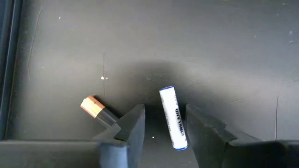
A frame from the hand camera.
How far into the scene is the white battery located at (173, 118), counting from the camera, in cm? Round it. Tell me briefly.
From the viewpoint of this photo, the white battery located at (173, 118) is 11 centimeters away.
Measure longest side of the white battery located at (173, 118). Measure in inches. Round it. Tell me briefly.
The physical length of the white battery located at (173, 118) comes to roughly 2 inches.
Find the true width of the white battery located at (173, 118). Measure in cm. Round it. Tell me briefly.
The white battery located at (173, 118) is approximately 1 centimeter in width.
